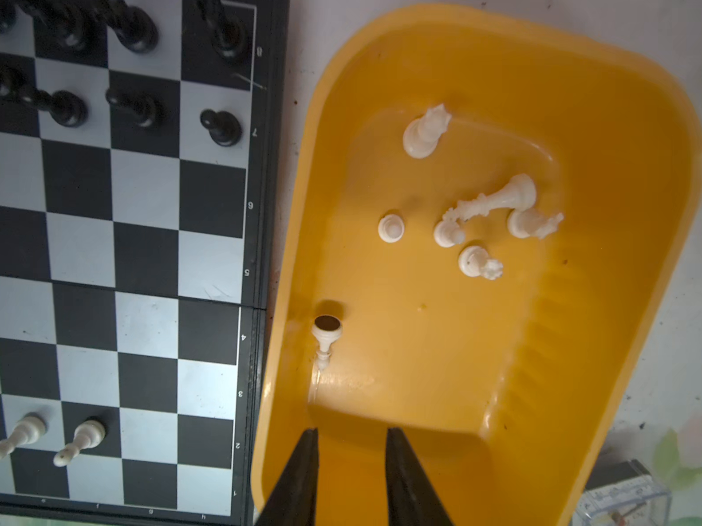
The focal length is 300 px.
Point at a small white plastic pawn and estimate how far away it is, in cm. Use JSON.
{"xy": [423, 133], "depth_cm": 14.8}
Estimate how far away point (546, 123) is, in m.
0.15
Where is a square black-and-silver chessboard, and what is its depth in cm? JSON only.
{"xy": [104, 225], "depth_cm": 16.4}
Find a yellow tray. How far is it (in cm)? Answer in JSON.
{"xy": [497, 366], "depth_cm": 20.0}
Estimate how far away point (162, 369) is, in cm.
18.1
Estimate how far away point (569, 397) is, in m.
0.15
